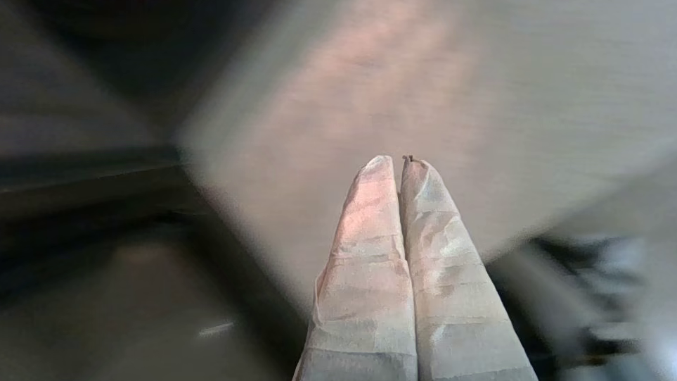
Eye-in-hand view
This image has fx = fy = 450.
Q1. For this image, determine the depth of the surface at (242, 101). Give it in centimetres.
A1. 37.7 centimetres

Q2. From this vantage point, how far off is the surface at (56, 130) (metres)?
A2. 0.332 metres

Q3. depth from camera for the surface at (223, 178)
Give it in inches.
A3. 15.3 inches

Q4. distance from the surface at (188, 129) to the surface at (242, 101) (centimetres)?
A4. 5.5 centimetres

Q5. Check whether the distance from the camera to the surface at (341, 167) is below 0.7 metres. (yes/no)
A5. yes

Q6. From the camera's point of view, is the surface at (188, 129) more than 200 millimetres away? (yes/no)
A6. yes

